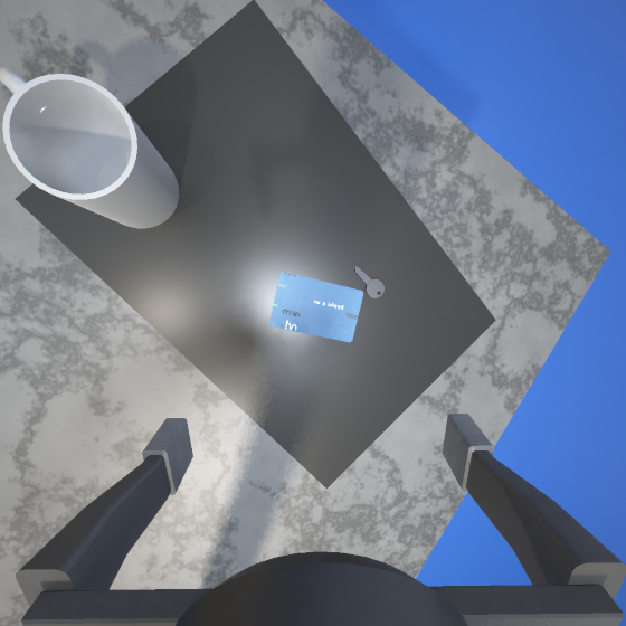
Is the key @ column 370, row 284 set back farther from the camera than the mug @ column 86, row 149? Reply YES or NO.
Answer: YES
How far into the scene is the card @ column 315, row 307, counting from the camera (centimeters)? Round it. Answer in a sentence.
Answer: The card @ column 315, row 307 sits 30 centimeters from the camera.
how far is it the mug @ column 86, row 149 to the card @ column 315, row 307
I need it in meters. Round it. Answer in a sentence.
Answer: The distance from the mug @ column 86, row 149 to the card @ column 315, row 307 is 0.22 meters.
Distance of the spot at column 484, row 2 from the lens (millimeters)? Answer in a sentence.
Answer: Measured from the camera, the spot at column 484, row 2 is 1263 millimeters away.
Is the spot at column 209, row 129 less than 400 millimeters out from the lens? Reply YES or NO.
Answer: YES
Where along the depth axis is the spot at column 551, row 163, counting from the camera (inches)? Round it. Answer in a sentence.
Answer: The camera sees the spot at column 551, row 163 at a depth of 55 inches.
